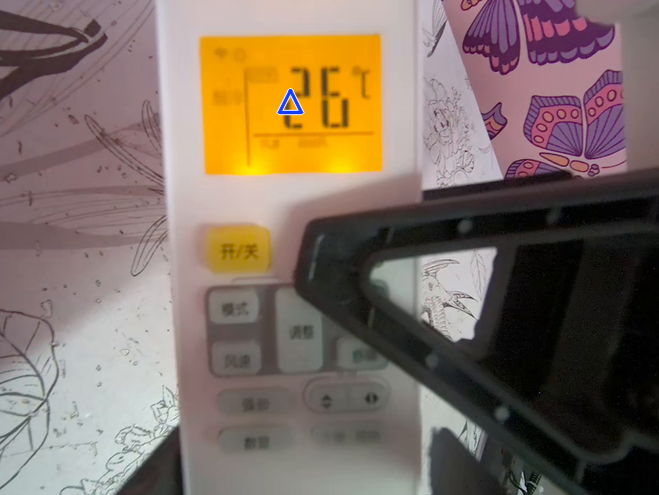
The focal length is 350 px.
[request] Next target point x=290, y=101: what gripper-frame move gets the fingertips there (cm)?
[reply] left: 0.3, up: 8.0, forward: 1.1
